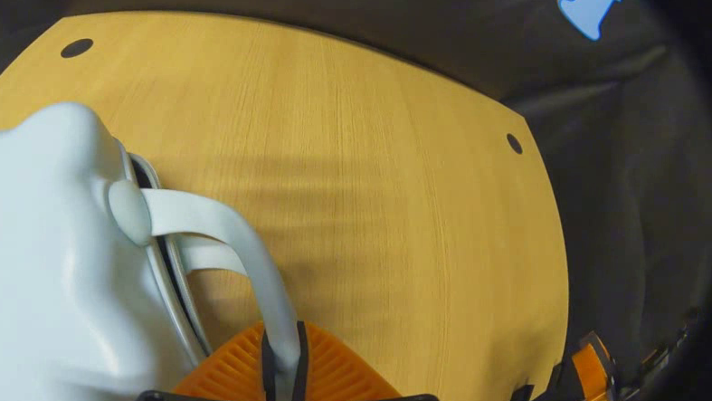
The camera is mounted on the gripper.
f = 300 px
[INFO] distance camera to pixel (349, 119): 14.5 inches
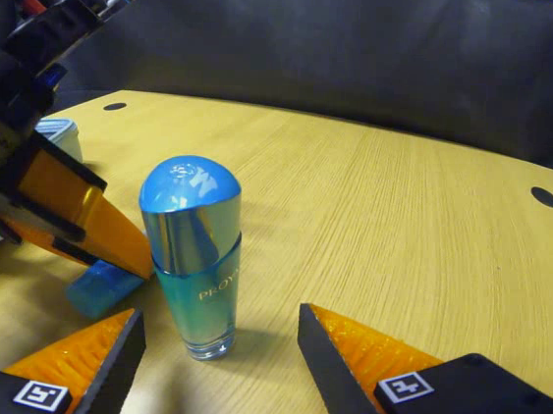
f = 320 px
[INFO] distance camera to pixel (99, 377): 3.2 inches
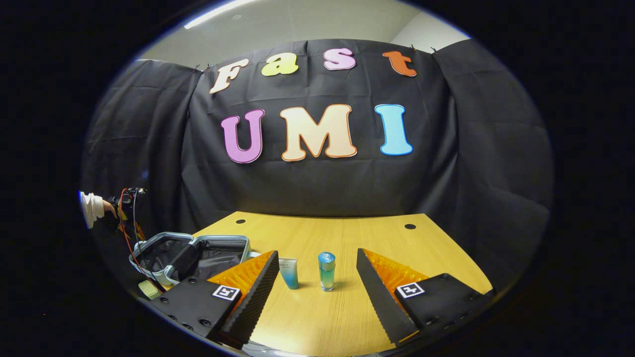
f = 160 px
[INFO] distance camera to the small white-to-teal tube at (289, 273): 12.4 inches
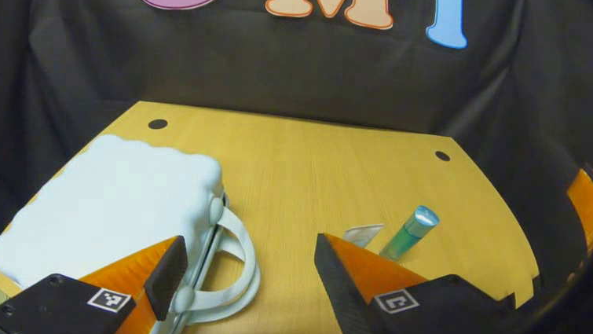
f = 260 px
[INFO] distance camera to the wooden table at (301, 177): 20.9 inches
